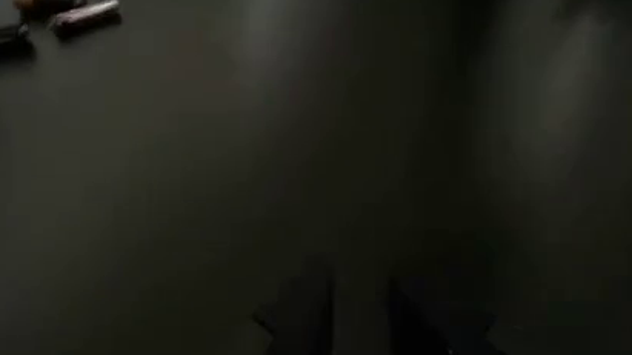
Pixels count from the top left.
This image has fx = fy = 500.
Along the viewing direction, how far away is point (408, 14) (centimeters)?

Approx. 32.7 cm

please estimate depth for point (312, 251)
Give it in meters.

Approx. 0.192 m

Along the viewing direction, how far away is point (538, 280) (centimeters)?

Approx. 18.1 cm

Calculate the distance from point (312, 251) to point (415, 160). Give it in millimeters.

Approx. 69 mm

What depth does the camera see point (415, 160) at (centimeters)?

Approx. 22.8 cm

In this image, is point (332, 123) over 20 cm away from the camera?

Yes

